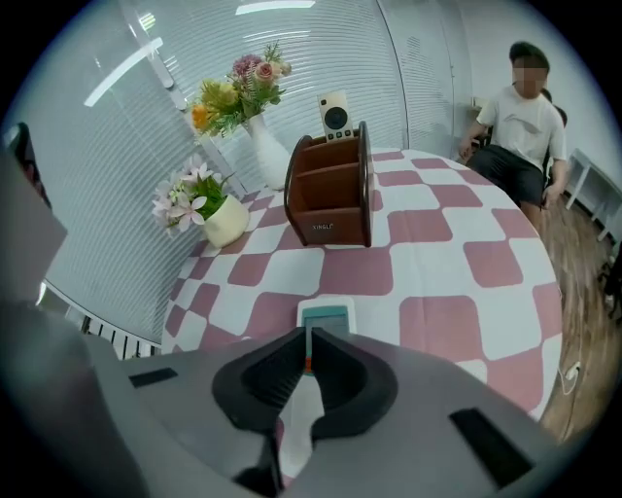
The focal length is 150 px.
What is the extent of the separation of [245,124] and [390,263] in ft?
1.375

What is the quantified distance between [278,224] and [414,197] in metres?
0.258

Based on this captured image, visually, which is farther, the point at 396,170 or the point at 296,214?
the point at 396,170

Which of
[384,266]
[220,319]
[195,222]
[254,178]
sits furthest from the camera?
[254,178]

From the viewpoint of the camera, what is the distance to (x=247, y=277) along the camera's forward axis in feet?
0.762

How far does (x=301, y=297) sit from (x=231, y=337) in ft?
0.380

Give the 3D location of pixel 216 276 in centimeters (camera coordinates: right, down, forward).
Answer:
(-19.1, 4.7, 26.7)

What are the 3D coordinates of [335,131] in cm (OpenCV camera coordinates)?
(3.8, -18.5, 18.5)

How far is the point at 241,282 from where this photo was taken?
230 mm

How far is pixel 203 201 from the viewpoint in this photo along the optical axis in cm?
23.3

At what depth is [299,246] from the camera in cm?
23.2

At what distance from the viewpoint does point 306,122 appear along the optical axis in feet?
1.542

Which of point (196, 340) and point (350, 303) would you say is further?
point (196, 340)

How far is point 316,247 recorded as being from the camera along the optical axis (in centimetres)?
21.8

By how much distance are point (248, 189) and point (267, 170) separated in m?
0.221

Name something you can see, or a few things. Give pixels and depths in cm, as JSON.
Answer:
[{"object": "small screen", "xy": [324, 315], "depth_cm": 13.6}]

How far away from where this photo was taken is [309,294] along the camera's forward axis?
17.6 centimetres

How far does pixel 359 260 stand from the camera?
7.08 inches
